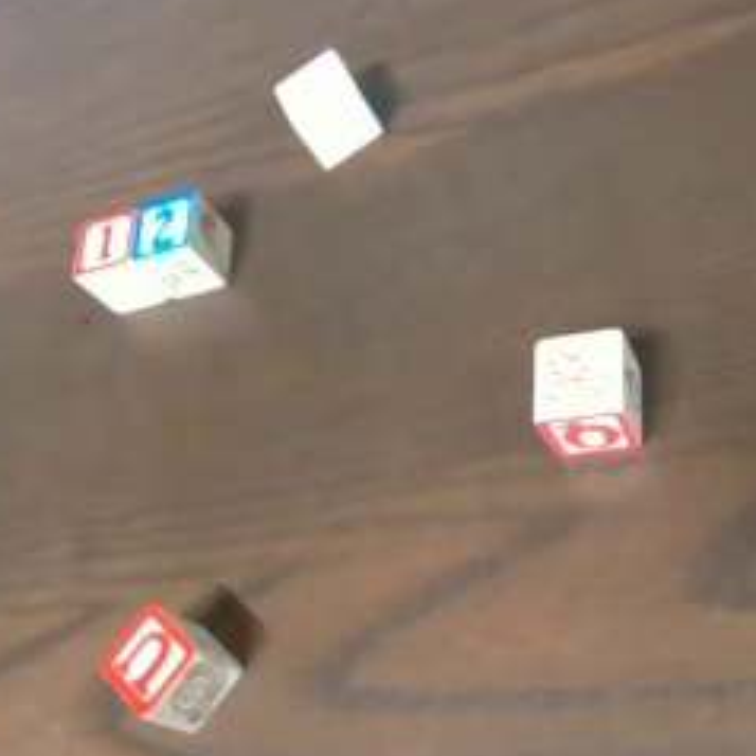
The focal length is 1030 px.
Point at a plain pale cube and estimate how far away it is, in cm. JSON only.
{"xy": [328, 112], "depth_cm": 43.1}
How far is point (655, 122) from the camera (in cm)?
39.1
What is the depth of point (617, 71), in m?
0.407
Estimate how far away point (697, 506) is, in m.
0.333
